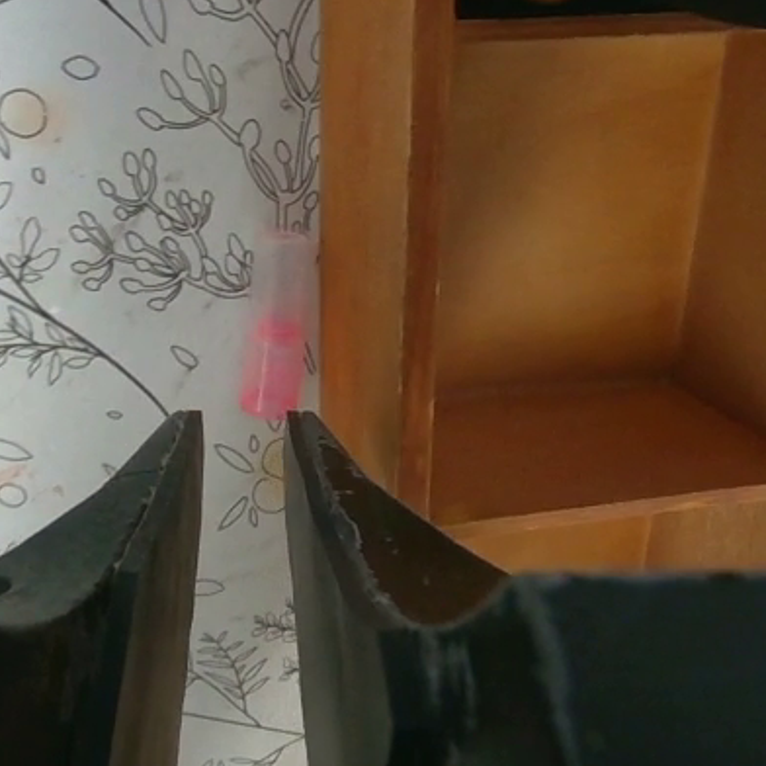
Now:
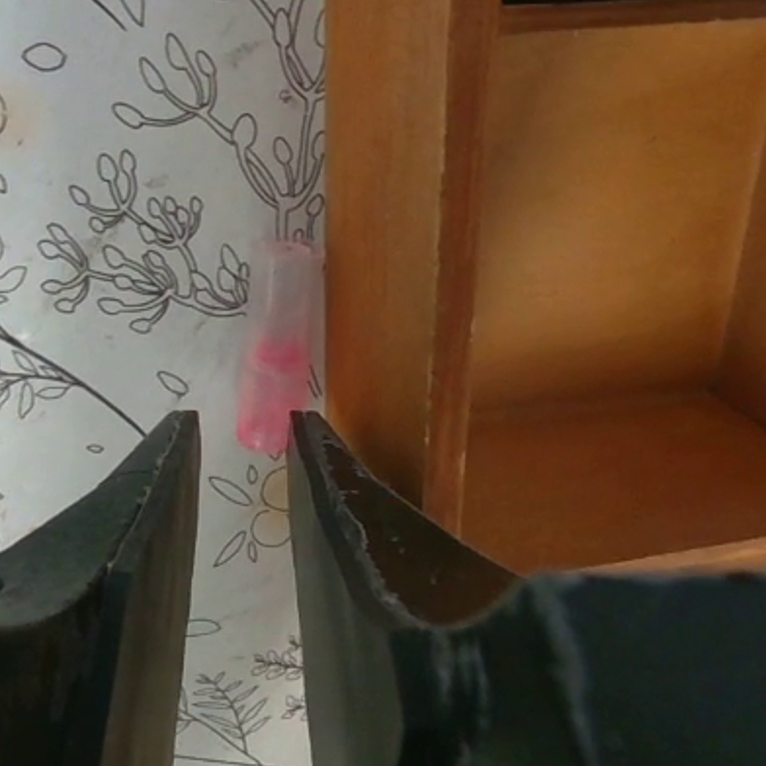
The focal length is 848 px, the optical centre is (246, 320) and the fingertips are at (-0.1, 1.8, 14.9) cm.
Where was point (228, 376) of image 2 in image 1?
[233, 350]
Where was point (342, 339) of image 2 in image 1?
[334, 319]
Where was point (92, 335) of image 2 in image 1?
[114, 311]
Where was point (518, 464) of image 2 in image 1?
[489, 436]
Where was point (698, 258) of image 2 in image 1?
[654, 256]
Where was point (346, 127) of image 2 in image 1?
[337, 131]
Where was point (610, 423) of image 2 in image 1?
[576, 402]
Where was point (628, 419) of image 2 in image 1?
[592, 400]
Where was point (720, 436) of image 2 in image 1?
[674, 415]
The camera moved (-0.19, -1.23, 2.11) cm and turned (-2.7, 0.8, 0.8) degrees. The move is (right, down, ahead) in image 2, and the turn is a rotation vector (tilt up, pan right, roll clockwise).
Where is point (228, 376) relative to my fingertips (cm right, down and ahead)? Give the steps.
Same point in image 1: (233, 350)
Lens distortion: small
Corrected for the turn = (233, 350) rotated by (2.7, -0.8, -0.8) degrees = (221, 310)
Disparity in y = 310 - 376 = -66 px
Pixels from centre = 310 - 320 = -10 px
Depth = (focal length × move down - pixels from centre × move ahead) / disparity = (848 × (-1.23) - (-10) × 2.11) / (-66) = (-1043.04 - (-21.1)) / (-66) = -1021.94 / (-66) = 15.5 cm
Right of the camera = (x - centre x) × depth / focal length = (228 - 246) × 15.5 / 848 = -0.3 cm
Down from the camera = (y - centre y) × depth / focal length = (376 - 320) × 15.5 / 848 = 1.0 cm
From the fingertips = (right, down, depth) - fingertips = (-0.3, 1.0, 15.5) - (-0.1, 1.8, 14.9) = (-0.2, -0.8, 0.6) cm
Is that point where the fingertips would close? maybe
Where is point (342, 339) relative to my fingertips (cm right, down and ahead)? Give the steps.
Same point in image 1: (334, 319)
Lens distortion: small
Corrected for the turn = (334, 319) rotated by (2.7, -0.8, -0.8) degrees = (322, 278)
Disparity in y = 278 - 339 = -61 px
Pixels from centre = 278 - 320 = -42 px
Depth = (focal length × move down - pixels from centre × move ahead) / disparity = (848 × (-1.23) - (-42) × 2.11) / (-61) = (-1043.04 - (-88.62)) / (-61) = -954.42 / (-61) = 15.6 cm
Right of the camera = (x - centre x) × depth / focal length = (342 - 246) × 15.6 / 848 = 1.8 cm
Down from the camera = (y - centre y) × depth / focal length = (339 - 320) × 15.6 / 848 = 0.3 cm
From the fingertips = (right, down, depth) - fingertips = (1.8, 0.3, 15.6) - (-0.1, 1.8, 14.9) = (1.9, -1.5, 0.7) cm
Is that point where the fingertips would close? no
